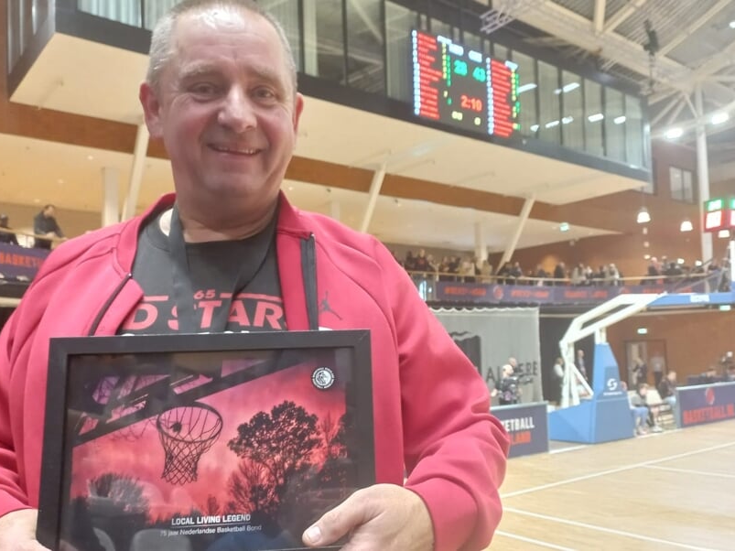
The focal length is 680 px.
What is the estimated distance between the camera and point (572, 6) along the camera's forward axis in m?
20.6

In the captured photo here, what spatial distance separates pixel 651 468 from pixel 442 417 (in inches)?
434

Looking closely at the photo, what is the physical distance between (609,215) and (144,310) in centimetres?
3001

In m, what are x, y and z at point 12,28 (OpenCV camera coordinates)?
(-7.38, -5.13, 14.43)

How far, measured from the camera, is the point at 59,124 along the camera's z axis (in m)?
14.9

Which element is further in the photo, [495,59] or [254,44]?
[495,59]

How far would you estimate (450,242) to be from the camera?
29.8 meters

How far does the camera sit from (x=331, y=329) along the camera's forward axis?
3.47 feet

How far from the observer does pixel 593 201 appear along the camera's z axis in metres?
28.4

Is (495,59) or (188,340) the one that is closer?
(188,340)

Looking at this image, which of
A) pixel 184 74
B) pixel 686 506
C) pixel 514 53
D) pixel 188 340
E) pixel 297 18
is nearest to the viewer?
pixel 188 340

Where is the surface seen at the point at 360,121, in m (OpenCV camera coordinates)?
(-0.17, -3.63, 15.94)

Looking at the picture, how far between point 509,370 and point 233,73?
14.3 metres

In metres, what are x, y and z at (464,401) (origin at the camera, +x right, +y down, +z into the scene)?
(0.18, 0.23, 1.23)

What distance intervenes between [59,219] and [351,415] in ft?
73.0

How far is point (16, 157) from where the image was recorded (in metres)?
15.8

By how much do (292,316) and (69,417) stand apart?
383 millimetres

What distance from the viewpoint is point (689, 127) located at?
25523 millimetres

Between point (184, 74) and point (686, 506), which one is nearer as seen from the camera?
point (184, 74)

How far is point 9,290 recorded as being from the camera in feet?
37.5

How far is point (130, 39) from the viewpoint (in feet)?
38.5

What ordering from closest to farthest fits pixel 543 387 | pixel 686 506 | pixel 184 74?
pixel 184 74
pixel 686 506
pixel 543 387

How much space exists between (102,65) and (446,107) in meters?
7.35
